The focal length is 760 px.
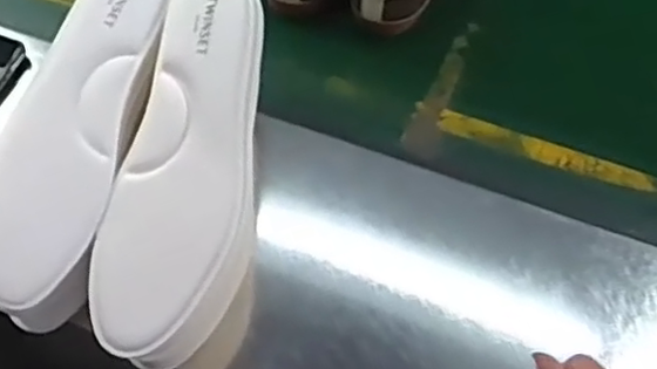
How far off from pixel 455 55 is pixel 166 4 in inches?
12.44

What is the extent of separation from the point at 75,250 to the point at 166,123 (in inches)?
4.15

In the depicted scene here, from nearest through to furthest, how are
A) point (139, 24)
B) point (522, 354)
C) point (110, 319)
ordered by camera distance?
point (110, 319) → point (139, 24) → point (522, 354)

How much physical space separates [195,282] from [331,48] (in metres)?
0.328

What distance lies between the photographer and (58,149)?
49.6 cm

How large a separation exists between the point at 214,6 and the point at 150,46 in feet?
0.170

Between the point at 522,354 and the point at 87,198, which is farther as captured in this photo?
the point at 522,354

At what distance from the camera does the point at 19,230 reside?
1.590 ft

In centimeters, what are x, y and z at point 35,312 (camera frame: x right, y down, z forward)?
(-21.1, 9.3, 52.2)

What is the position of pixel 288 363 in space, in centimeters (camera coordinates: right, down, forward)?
(-3.1, 12.8, 54.7)

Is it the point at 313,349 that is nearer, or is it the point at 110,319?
the point at 110,319

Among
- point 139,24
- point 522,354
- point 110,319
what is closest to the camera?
point 110,319

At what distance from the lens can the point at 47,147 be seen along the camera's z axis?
0.495 m

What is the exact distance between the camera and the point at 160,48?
0.514m

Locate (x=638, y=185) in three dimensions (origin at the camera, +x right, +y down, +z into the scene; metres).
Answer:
(0.246, 0.000, 0.677)

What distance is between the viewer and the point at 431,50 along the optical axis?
745mm

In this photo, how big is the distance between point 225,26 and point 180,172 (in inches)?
4.17

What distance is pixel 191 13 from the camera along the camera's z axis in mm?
515

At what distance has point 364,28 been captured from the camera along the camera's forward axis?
74.2 cm

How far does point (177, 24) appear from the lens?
515 mm

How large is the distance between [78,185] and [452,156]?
32.7cm

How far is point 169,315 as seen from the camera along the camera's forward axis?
47.0cm

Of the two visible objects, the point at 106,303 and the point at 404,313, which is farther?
the point at 404,313
